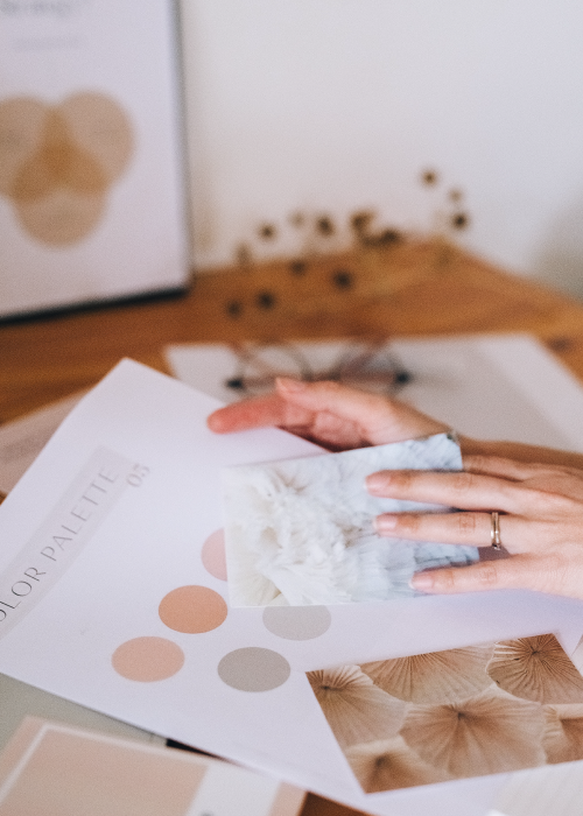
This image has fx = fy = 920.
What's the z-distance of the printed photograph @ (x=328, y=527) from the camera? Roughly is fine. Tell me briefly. The depth is 49 cm.
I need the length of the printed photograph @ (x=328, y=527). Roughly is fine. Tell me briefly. Maybe 13 cm.
